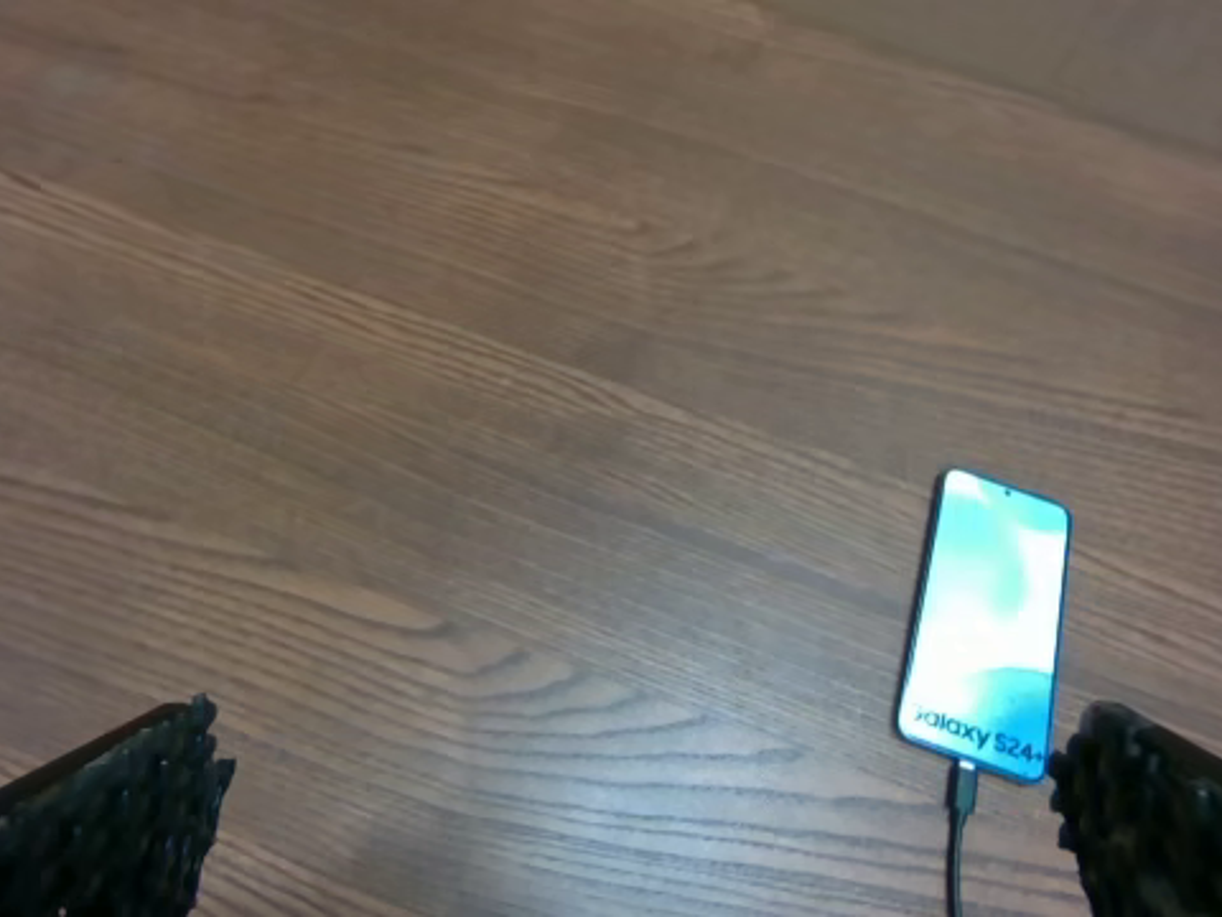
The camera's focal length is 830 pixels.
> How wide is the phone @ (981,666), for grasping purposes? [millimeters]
It measures about 78 millimeters.
